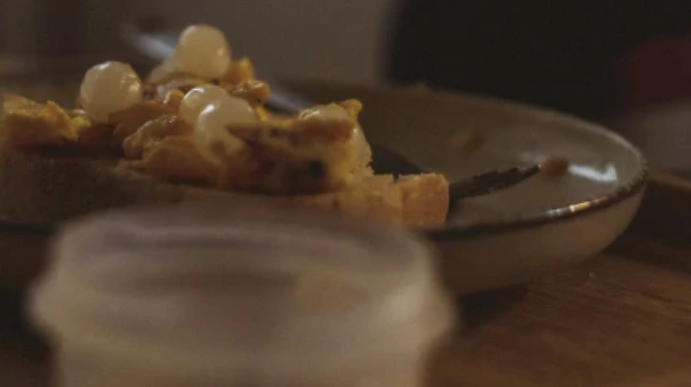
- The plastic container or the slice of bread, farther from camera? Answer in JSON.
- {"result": "slice of bread"}
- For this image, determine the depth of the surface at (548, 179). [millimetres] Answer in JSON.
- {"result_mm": 608}
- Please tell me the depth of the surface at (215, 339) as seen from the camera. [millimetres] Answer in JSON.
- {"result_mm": 422}
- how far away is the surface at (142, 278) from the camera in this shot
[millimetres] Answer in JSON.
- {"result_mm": 438}
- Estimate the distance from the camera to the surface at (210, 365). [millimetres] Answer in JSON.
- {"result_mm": 419}
